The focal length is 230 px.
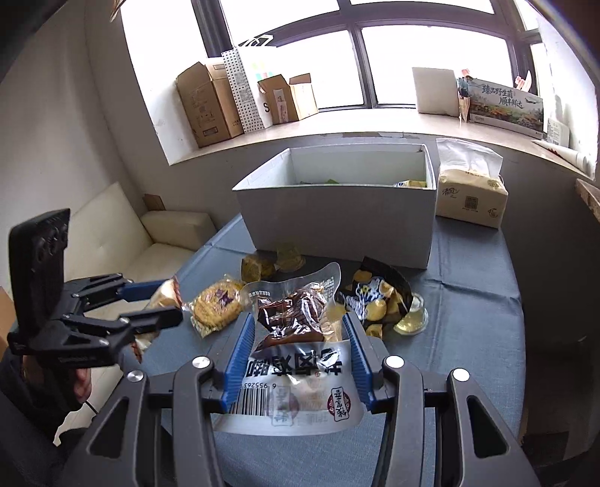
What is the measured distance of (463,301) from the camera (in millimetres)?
228

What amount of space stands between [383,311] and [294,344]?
14.0 centimetres

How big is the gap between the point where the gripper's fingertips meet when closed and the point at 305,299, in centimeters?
2.3

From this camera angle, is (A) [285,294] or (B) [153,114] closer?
(A) [285,294]

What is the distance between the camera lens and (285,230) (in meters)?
0.35

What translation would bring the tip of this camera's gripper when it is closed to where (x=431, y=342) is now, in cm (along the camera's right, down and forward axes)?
(14.6, 5.3, 7.8)

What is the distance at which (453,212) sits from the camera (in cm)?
33.5

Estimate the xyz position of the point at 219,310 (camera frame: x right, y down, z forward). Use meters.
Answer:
(-0.104, 0.069, 0.295)

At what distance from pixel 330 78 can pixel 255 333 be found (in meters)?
1.14

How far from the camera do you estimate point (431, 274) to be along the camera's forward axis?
27.4cm

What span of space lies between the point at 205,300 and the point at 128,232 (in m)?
1.15

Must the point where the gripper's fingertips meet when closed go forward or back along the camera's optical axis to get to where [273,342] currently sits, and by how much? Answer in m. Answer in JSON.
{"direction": "back", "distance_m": 0.030}

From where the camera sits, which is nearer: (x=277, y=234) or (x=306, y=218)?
(x=306, y=218)

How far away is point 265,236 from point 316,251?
8.8 cm

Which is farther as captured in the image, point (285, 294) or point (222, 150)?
point (222, 150)

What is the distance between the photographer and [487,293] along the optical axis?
0.22 metres

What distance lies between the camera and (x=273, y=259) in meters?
0.38

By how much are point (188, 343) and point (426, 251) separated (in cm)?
34.4

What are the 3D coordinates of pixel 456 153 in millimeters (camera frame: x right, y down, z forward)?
(284, -188, 302)

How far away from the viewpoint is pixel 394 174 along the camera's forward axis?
0.40m

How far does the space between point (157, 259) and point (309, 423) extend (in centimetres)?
118.9

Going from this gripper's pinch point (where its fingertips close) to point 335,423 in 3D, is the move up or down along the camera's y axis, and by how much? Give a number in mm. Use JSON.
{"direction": "down", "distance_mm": 30}

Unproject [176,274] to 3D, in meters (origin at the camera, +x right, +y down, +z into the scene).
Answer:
(-0.237, 0.030, 0.417)

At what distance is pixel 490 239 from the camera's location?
0.933 feet

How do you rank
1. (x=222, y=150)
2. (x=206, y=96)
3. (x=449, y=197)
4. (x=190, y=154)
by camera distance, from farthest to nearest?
(x=190, y=154), (x=206, y=96), (x=222, y=150), (x=449, y=197)

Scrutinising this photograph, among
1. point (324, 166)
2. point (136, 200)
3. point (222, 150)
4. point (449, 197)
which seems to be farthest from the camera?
point (136, 200)

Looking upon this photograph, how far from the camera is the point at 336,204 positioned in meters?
0.28
